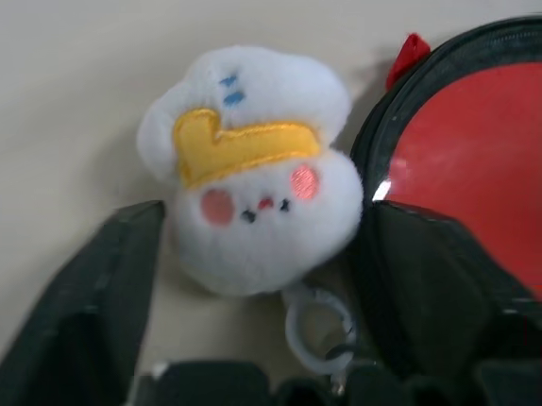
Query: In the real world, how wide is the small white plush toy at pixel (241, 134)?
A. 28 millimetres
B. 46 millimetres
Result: B. 46 millimetres
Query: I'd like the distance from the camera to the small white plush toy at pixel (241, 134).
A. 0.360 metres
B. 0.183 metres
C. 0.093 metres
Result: C. 0.093 metres
